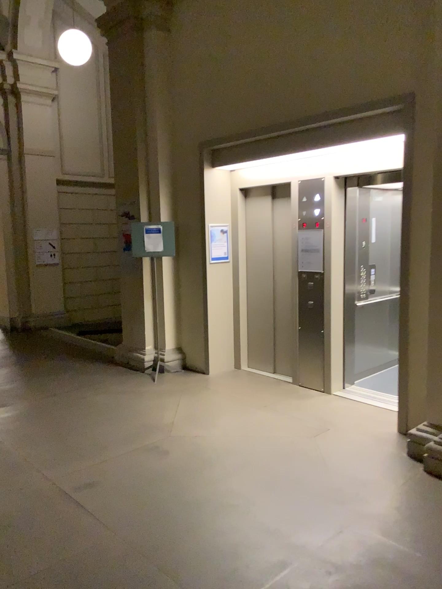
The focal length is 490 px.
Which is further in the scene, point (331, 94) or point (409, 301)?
point (331, 94)

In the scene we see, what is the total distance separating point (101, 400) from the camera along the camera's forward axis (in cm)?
484

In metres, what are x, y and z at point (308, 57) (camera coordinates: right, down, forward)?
(0.79, -2.05, 4.34)

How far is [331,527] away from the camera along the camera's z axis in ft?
8.96

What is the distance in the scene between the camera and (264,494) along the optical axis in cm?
308

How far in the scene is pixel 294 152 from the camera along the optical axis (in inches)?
182

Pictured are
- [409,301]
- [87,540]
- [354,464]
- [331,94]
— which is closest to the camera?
[87,540]

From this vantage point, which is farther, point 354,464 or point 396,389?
point 396,389

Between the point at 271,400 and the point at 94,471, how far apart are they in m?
2.02

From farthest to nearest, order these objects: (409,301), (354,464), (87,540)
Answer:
(409,301) → (354,464) → (87,540)

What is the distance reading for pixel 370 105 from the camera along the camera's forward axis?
3957 mm

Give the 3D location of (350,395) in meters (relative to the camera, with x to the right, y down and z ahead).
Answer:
(1.31, 1.08, 4.91)

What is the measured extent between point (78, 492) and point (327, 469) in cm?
168

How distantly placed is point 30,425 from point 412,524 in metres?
3.13

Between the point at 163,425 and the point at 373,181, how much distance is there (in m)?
3.04

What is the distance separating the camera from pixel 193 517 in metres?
2.84

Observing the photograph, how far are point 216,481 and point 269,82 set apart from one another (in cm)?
359

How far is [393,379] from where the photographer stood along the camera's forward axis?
16.3ft

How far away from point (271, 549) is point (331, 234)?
3.17m

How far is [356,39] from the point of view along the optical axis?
13.1 ft

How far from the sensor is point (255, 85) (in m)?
4.79

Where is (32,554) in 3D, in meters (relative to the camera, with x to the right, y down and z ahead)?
(-0.98, 1.39, 2.55)
